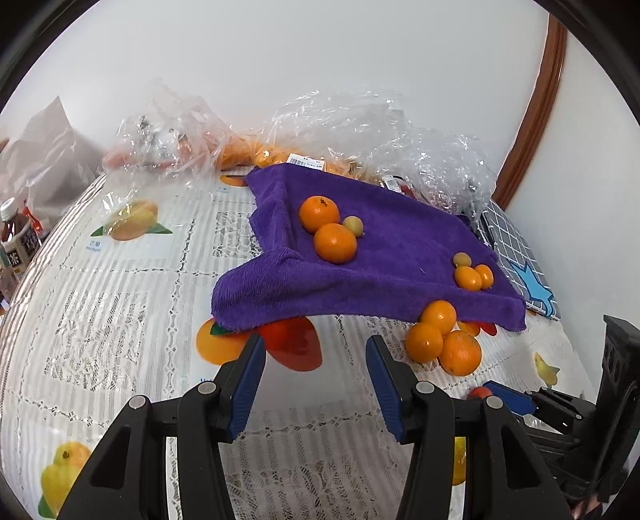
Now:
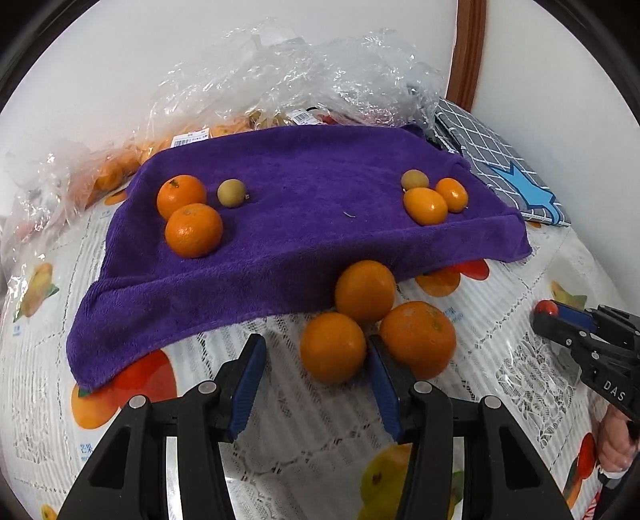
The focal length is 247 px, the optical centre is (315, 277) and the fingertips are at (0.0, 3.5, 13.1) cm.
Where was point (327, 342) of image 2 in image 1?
[428, 336]
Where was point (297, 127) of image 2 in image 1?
[391, 192]
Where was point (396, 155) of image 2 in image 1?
[449, 237]
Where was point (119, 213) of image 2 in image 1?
[276, 202]
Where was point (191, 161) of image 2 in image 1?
[311, 185]
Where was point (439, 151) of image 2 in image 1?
[479, 242]
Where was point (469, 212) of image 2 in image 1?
[492, 291]
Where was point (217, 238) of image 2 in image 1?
[352, 255]
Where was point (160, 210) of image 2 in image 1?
[302, 216]
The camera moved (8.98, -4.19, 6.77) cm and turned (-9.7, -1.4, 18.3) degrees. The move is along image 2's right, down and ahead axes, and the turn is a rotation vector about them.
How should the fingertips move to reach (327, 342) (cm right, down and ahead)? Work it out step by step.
In image 1: (428, 336)
Lens distortion: too large to triangulate
Depth by eye: about 10.2 cm
Right of the camera = (x - centre x) * depth / focal length = (327 - 315) * 10.2 / 247 = 0.5 cm
Down from the camera = (y - centre y) * depth / focal length = (342 - 277) * 10.2 / 247 = 2.7 cm
From the fingertips = (right, down, depth) - fingertips = (0.5, 2.7, 10.2) - (0.0, 3.5, 13.1) = (0.5, -0.8, -2.9) cm
Between the fingers? maybe
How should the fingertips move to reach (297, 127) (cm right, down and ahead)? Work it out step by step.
In image 1: (391, 192)
Lens distortion: too large to triangulate
Depth by eye: about 24.9 cm
Right of the camera: about -2.1 cm
Down from the camera: about -17.5 cm
From the fingertips = (right, down, depth) - fingertips = (-2.1, -17.5, 24.9) - (0.0, 3.5, 13.1) = (-2.1, -21.0, 11.8) cm
Between the fingers? no
